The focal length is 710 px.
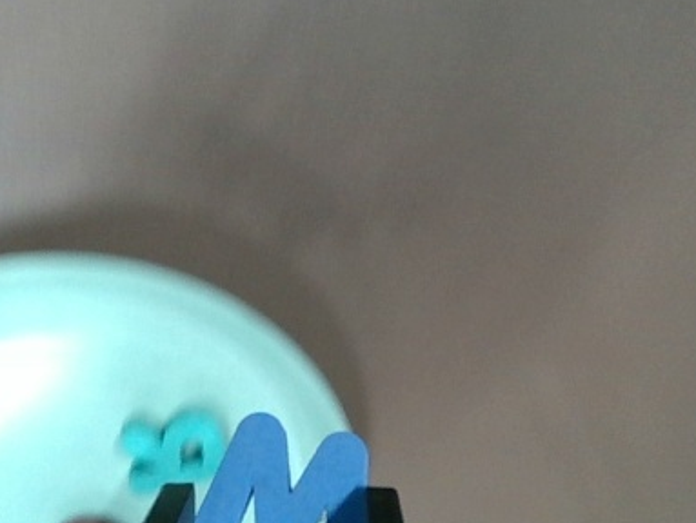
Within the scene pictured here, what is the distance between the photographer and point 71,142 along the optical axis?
0.220 metres

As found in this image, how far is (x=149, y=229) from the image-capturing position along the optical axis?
0.762 ft

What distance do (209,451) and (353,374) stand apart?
60mm

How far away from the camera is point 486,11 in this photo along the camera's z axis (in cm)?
24.8

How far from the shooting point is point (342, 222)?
0.250 meters

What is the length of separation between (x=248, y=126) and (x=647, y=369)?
198 mm

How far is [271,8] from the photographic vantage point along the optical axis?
22.8cm

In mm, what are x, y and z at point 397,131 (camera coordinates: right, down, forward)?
(17, -45, 249)

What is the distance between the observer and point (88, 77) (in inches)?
8.54

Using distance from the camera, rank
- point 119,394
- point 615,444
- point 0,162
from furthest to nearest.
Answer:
point 615,444 > point 119,394 > point 0,162

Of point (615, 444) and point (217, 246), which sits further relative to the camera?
point (615, 444)

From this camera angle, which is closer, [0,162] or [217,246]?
[0,162]

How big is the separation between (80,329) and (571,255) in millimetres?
185

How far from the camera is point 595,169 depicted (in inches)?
10.80

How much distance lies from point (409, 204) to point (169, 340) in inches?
3.83

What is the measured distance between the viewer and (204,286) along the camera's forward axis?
241 mm

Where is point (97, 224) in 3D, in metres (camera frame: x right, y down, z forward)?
(-0.082, -0.012, 0.227)

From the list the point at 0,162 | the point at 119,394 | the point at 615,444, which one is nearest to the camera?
the point at 0,162

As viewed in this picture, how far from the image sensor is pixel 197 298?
21.3 centimetres

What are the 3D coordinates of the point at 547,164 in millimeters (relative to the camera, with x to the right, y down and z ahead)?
(75, -36, 268)

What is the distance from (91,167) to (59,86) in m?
0.026

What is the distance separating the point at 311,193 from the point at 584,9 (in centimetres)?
11.9
